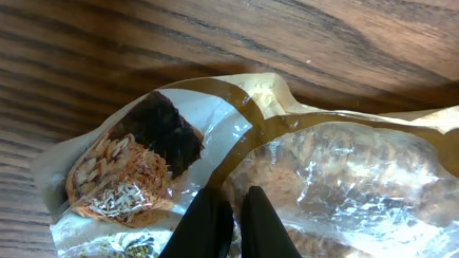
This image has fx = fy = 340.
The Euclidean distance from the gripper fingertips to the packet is 6.1 centimetres.
